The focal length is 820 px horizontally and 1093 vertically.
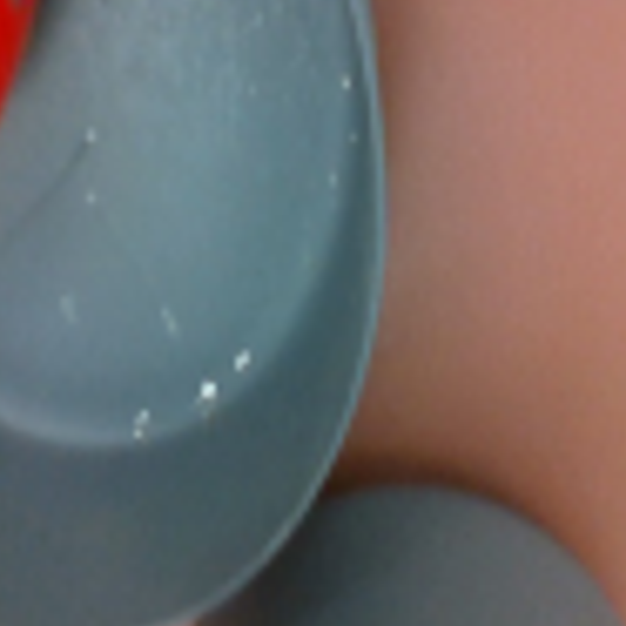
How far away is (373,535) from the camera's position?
0.191 metres

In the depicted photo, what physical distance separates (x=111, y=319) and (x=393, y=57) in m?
0.083

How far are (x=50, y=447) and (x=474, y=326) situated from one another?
108 millimetres

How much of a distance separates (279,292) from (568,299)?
7.0cm

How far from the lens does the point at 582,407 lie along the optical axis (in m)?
0.210

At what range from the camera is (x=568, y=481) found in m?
0.216

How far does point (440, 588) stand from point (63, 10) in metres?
0.128

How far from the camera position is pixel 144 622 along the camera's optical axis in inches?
6.94

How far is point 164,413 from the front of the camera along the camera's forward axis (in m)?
0.205

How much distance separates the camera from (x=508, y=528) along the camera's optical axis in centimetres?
19.8

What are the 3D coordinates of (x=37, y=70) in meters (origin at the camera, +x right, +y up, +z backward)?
(-0.063, 0.042, -0.185)

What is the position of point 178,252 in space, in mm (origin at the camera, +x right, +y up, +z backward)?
(-33, 11, -197)

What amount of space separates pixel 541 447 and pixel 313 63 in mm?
94

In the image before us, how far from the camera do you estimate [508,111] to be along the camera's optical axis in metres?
0.190

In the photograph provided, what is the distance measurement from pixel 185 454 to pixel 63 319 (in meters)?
0.039

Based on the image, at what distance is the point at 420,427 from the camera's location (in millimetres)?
208

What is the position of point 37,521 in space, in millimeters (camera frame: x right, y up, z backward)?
(-66, -38, -196)

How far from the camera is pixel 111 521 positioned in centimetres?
19.4
